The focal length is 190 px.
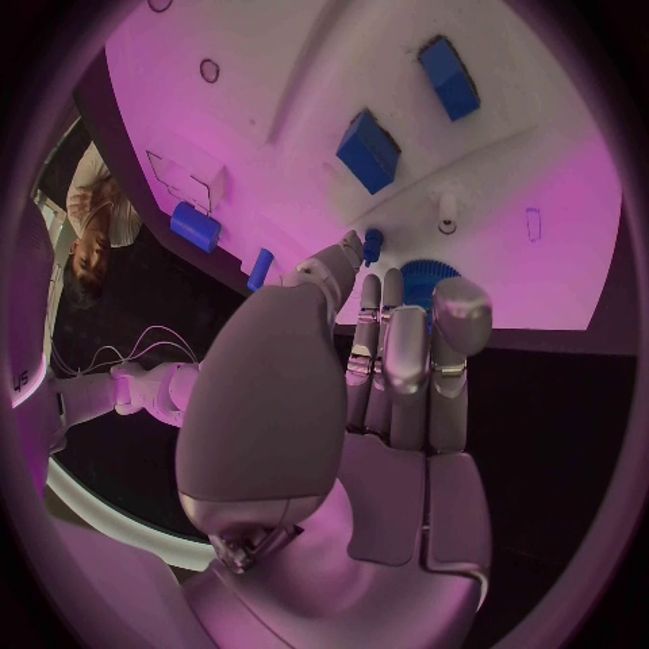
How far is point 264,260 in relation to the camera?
179 mm

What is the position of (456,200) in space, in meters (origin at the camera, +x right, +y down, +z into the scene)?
(0.065, -0.050, 0.071)

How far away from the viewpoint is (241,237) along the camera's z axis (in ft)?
0.675

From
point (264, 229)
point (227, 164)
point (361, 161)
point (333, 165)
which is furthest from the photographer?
point (264, 229)

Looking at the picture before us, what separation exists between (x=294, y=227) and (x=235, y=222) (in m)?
0.079

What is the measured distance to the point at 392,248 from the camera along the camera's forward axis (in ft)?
0.418

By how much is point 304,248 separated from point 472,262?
0.143 meters

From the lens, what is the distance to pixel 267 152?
91 mm

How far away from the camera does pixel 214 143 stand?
0.090 meters

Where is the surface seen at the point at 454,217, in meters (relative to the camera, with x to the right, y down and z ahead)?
(0.060, -0.041, 0.069)

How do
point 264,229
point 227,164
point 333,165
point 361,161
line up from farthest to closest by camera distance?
1. point 264,229
2. point 227,164
3. point 333,165
4. point 361,161

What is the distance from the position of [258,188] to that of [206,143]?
0.167 feet

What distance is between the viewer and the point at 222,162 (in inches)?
4.13

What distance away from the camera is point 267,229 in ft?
0.515

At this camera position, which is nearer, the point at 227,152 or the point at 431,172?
the point at 431,172

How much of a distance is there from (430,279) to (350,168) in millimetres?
92

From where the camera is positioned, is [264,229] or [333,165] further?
[264,229]

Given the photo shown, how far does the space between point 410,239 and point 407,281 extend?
0.032 metres

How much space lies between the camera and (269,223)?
0.510 ft

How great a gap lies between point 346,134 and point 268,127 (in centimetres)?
4.4

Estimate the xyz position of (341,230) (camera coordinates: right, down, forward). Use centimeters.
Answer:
(1.1, -5.8, 13.3)

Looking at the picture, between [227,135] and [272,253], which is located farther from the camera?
[272,253]

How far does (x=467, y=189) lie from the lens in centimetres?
6.3
